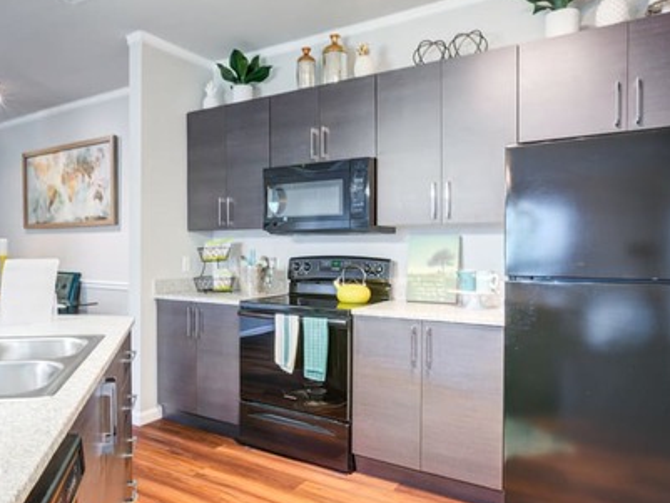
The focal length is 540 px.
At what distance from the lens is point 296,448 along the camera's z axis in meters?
2.88

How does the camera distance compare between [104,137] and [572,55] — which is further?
[104,137]

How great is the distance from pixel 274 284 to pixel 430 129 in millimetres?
1477

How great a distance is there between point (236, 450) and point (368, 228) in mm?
1477

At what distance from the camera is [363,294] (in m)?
3.08

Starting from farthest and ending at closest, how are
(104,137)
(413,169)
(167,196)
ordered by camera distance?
1. (104,137)
2. (167,196)
3. (413,169)

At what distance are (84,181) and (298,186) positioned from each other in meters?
2.54

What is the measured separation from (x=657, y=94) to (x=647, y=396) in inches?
48.9

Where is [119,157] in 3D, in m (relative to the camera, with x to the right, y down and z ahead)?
(-1.89, -0.82, 4.59)

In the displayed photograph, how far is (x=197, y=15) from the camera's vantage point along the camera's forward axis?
10.5 ft

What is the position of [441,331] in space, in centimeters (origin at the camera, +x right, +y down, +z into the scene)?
(49, 38, 256)

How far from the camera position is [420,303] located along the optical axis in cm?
307

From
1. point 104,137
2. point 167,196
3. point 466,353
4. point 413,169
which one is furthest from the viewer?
point 104,137

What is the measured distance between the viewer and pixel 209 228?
366 centimetres

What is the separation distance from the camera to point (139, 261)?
3.39 m

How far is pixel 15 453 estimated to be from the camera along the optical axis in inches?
30.4

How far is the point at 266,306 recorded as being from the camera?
2.97 meters

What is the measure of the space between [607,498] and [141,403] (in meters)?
2.62

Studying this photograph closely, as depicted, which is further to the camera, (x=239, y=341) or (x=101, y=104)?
(x=101, y=104)

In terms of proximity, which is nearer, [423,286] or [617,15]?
[617,15]

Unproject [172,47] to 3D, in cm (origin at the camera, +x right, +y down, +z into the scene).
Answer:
(-110, -137, 363)

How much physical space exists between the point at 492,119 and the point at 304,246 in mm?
1426

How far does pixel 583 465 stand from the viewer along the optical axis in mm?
2031
